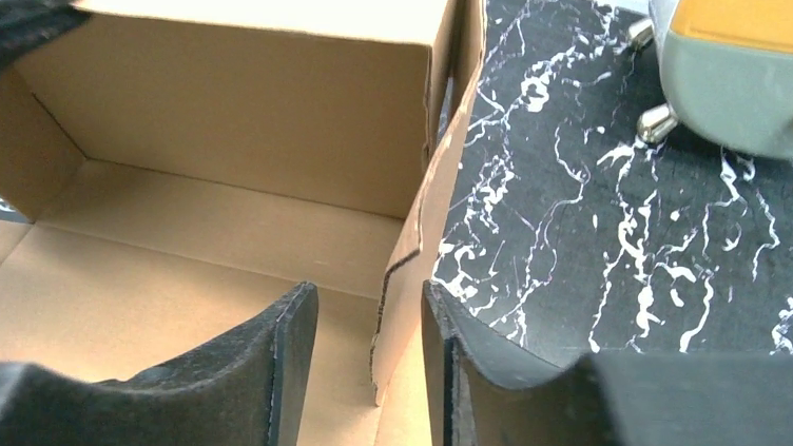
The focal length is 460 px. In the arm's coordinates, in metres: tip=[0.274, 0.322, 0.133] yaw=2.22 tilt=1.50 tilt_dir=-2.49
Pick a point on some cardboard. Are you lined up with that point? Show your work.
Cardboard: pixel (219, 159)
Spot straight below the gripper: (372, 396)
Gap right in the image ≈ -0.095 m
Gap up in the image ≈ 0.131 m
Image right, in the arm's axes = (cos(yaw), sin(yaw)) = (cos(2.22), sin(2.22)) = (-0.605, 0.797)
Image up, in the arm's axes = (-sin(yaw), cos(yaw)) = (-0.797, -0.605)
Move = gap right · image right + gap up · image up = -0.095 · (-0.605, 0.797) + 0.131 · (-0.797, -0.605) = (-0.047, -0.155) m
Target = tip + move = (0.274, 0.322) + (-0.047, -0.155) = (0.227, 0.167) m
Length of the move = √((-0.047)² + (-0.155)²) = 0.162 m
Lined up (within 0.02 m)? 0.162 ≥ 0.02, so no
